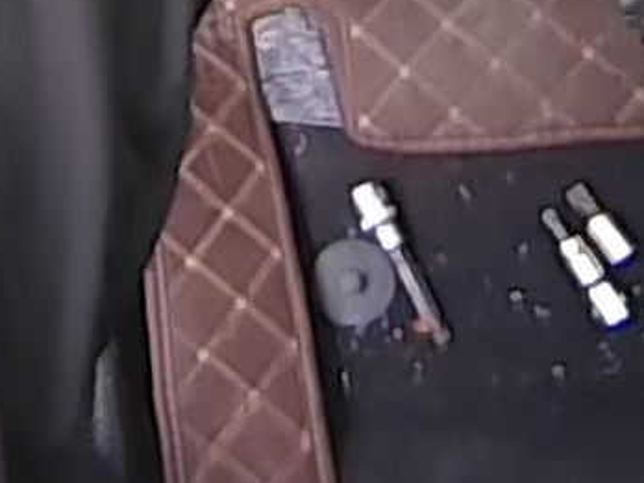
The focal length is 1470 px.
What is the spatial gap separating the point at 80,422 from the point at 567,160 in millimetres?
518

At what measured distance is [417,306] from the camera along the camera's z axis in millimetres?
818

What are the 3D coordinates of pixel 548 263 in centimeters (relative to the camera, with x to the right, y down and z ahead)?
(12.4, 1.2, 81.0)

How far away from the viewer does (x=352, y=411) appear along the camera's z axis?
81.9 cm

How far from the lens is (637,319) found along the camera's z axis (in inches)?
31.46

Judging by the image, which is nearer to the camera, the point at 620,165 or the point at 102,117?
the point at 102,117

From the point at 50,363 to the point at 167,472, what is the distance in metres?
0.44

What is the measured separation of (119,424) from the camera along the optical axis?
75.0 cm

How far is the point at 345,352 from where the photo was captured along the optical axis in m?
0.83

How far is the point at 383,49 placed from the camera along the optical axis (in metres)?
0.82

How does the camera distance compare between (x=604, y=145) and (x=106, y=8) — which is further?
(x=604, y=145)

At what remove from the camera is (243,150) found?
809mm

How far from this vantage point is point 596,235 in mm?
802

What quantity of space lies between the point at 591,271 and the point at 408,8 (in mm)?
177

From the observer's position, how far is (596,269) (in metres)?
0.80

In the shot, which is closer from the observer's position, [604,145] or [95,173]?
[95,173]

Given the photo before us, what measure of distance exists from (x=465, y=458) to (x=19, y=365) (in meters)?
0.49

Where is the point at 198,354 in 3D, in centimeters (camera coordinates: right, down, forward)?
(-6.6, 6.0, 78.0)

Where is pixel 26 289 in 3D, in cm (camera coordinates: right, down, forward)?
(-6.6, 1.1, 32.8)

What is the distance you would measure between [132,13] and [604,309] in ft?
1.66

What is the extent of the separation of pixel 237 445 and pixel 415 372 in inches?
4.31
